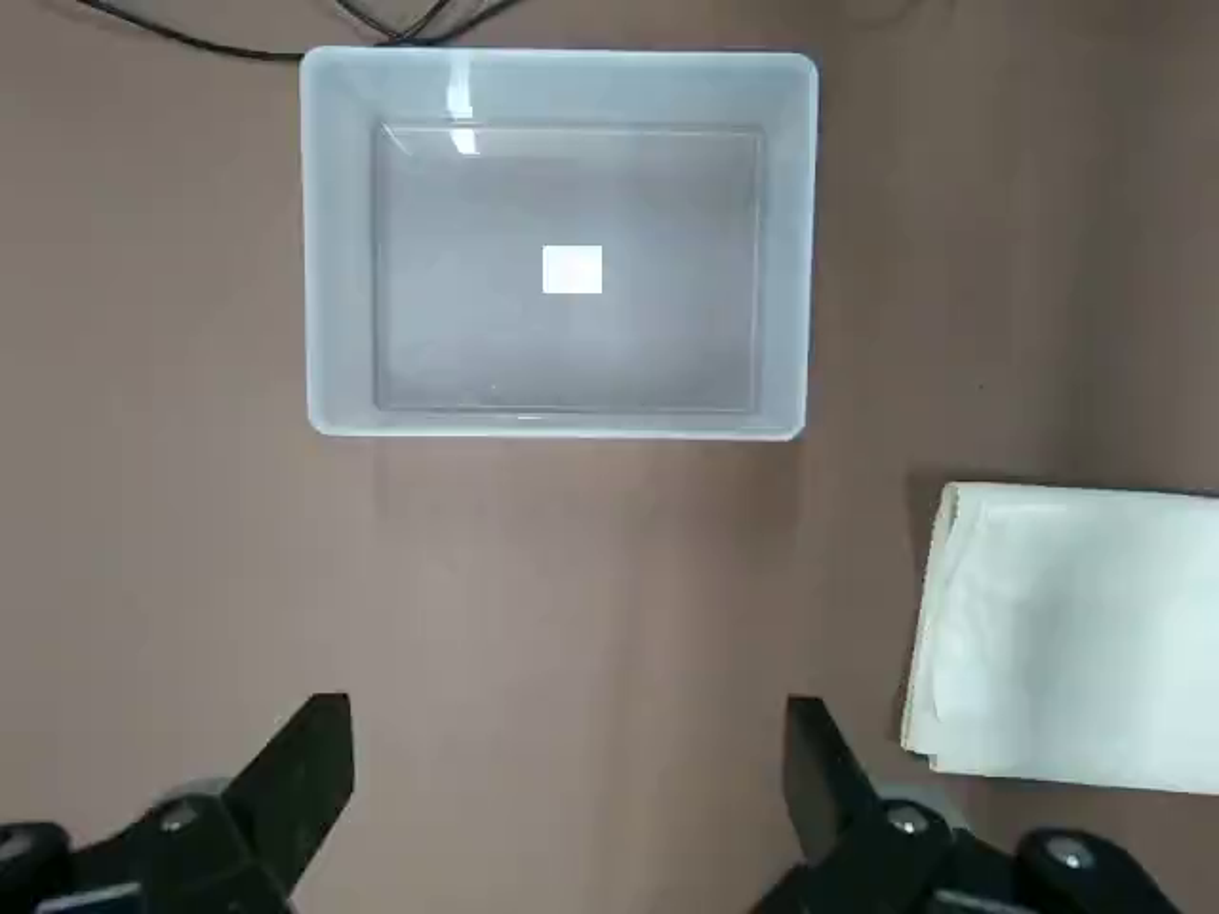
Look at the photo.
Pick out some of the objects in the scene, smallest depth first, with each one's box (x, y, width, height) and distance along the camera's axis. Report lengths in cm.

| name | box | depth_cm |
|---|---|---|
| clear plastic bin | [301, 48, 516, 392] | 56.6 |
| folded white cloth | [903, 484, 316, 310] | 58.1 |

